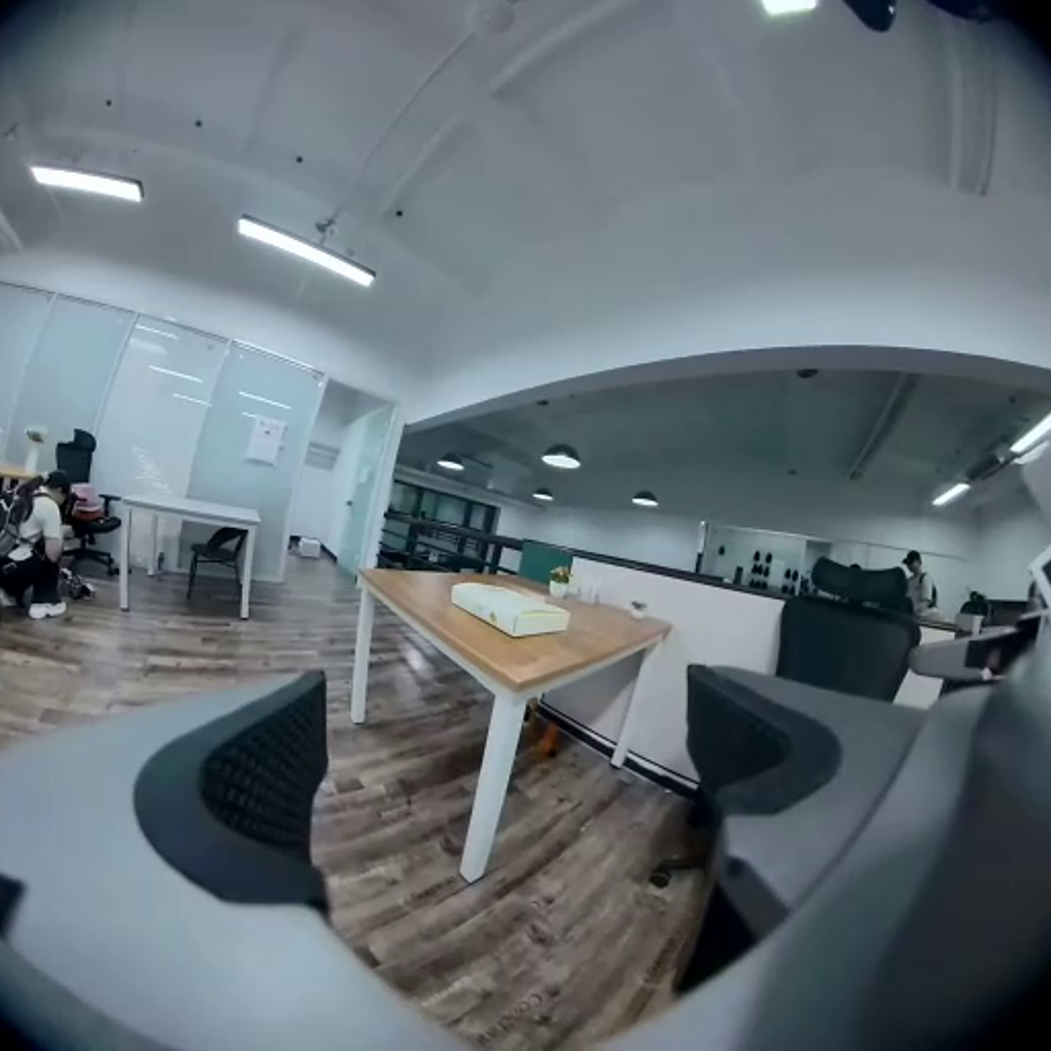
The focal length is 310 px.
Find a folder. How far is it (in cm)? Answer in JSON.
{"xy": [512, 610], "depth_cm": 82.7}
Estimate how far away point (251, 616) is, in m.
1.916
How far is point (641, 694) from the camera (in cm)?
125.8
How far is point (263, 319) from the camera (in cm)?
235.8
